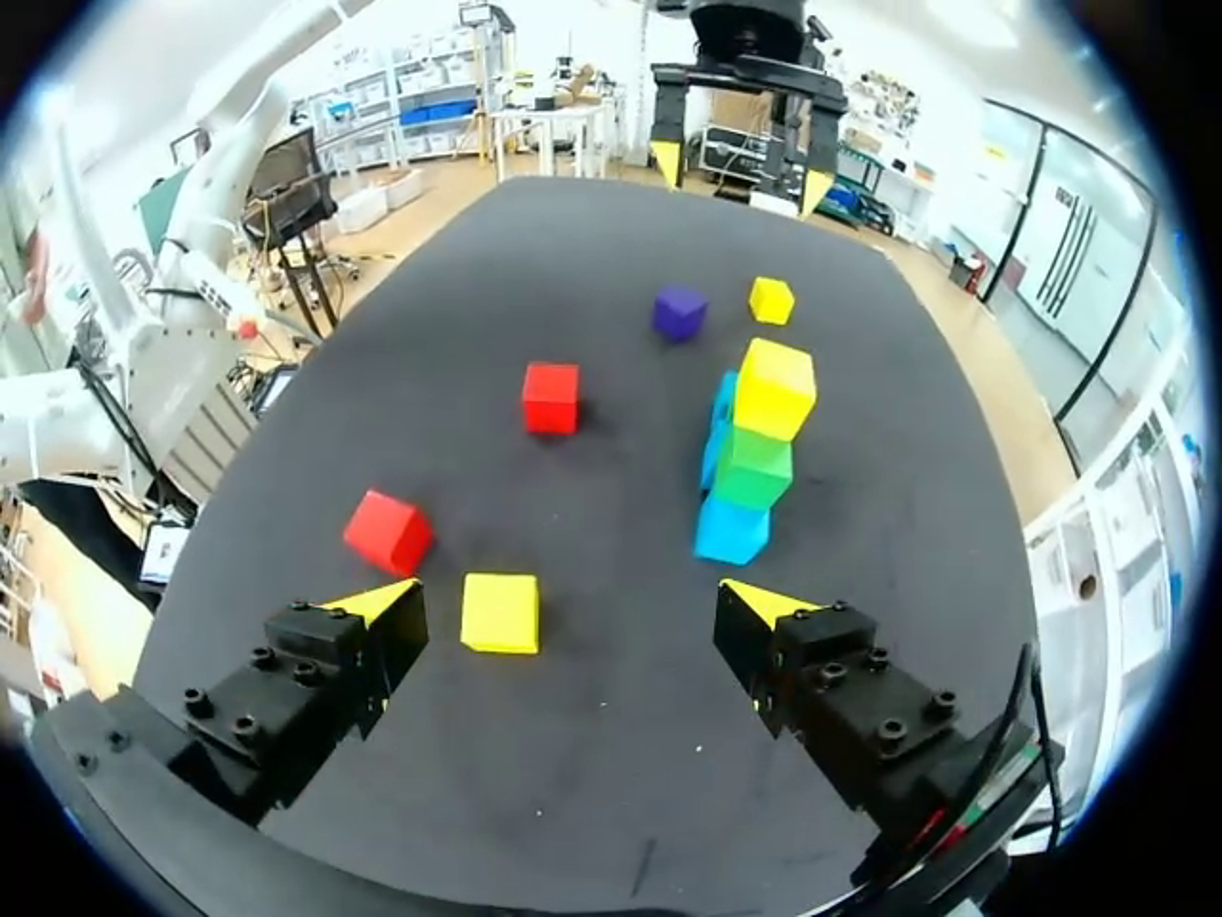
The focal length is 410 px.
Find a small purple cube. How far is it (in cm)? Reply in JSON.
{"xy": [680, 306], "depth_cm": 28.7}
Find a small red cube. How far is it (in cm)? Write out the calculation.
Pixel: (548, 392)
Endpoints: (549, 432), (551, 363)
Size in the image = √((551 − 549)² + (432 − 363)²) = 69 px
Physical size ≈ 4.1 cm
Distance from the camera = focal length × physical size / size in the image = 410 × 4.1 / 69 = 24.4 cm
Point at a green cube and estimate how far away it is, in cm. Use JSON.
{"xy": [753, 478], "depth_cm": 16.7}
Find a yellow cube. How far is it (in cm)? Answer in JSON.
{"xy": [499, 602], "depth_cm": 15.4}
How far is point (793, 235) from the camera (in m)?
0.478
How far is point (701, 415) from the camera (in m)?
0.261
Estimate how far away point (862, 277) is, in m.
0.422
